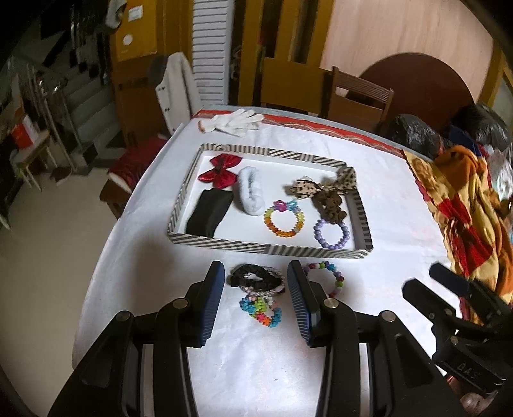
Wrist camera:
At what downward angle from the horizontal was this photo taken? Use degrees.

About 52 degrees

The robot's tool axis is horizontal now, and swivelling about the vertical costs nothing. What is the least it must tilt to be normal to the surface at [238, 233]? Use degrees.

About 89 degrees

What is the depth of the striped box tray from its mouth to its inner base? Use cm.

About 3.3 centimeters

